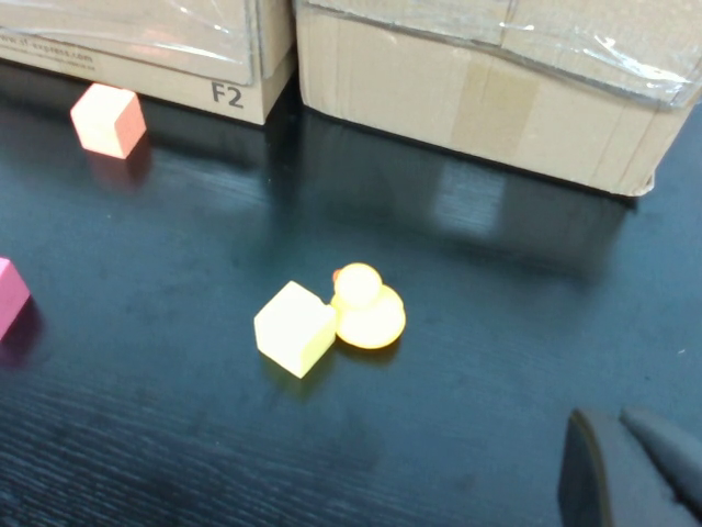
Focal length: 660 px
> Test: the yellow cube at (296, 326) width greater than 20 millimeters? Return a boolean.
True
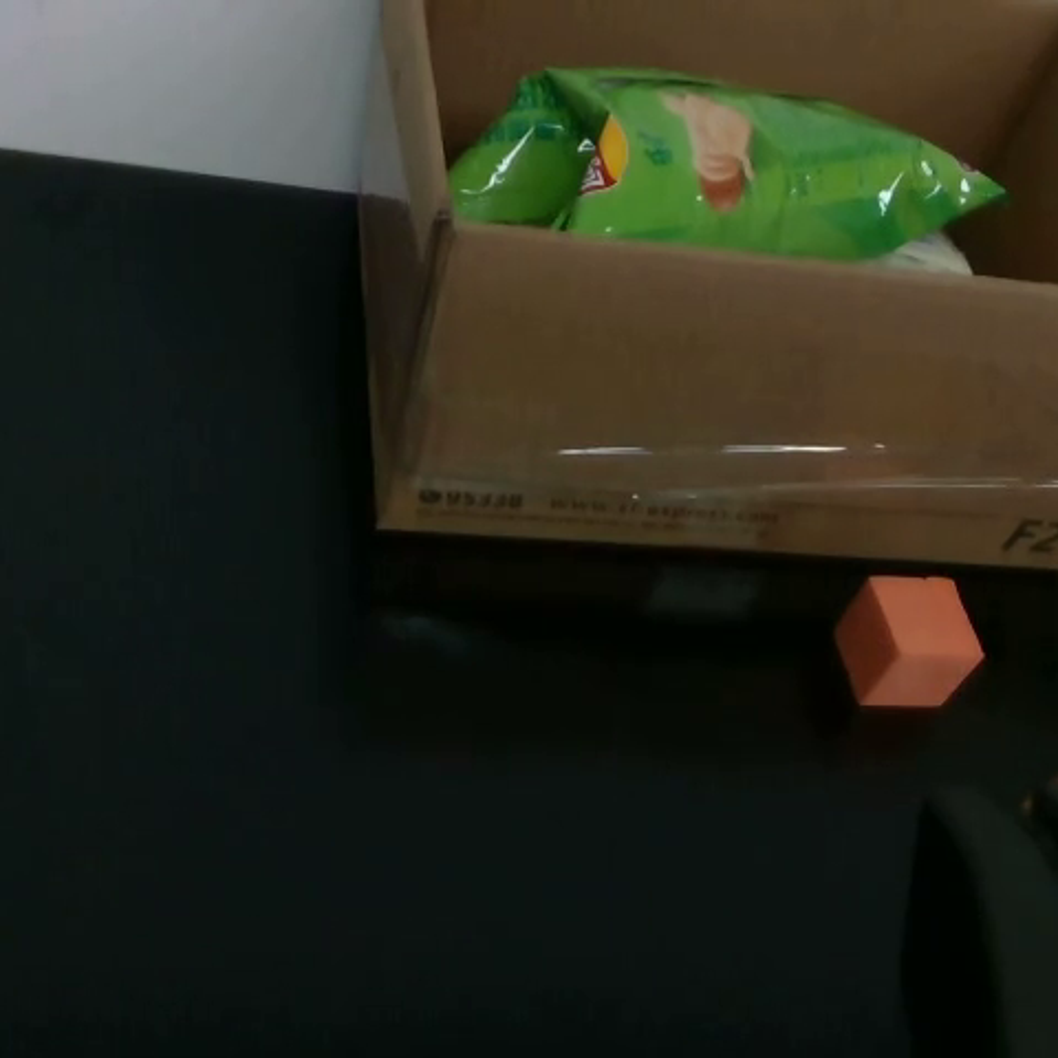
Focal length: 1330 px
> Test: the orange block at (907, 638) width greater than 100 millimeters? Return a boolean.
False
